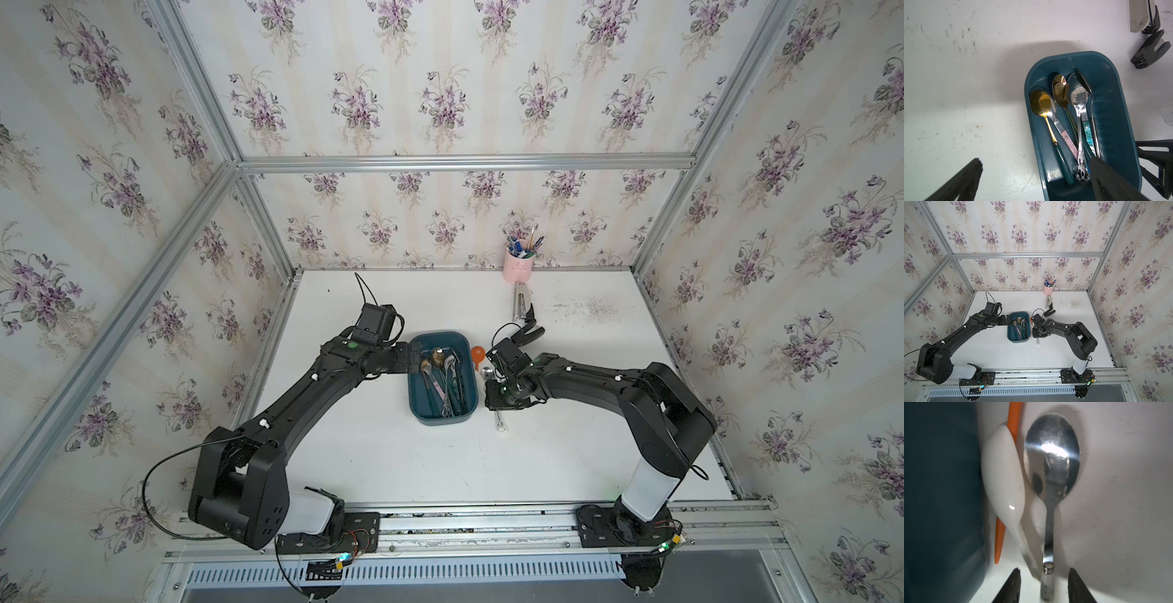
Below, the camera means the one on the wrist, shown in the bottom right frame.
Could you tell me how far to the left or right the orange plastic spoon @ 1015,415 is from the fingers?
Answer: Left 1.6 centimetres
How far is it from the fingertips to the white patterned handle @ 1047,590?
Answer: 1.0 centimetres
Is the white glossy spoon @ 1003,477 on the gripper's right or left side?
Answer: Left
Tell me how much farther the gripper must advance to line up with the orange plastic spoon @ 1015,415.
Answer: 2.7 centimetres
